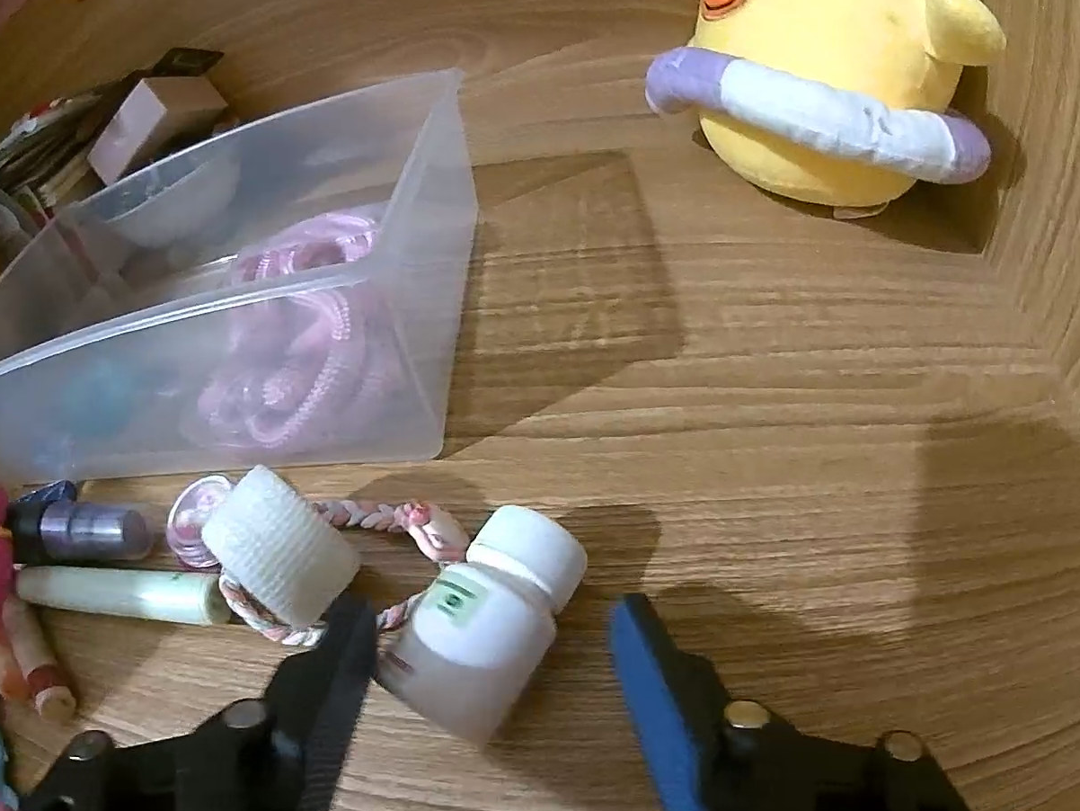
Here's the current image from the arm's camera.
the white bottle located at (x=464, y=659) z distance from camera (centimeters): 10
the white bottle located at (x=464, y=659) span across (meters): 0.03
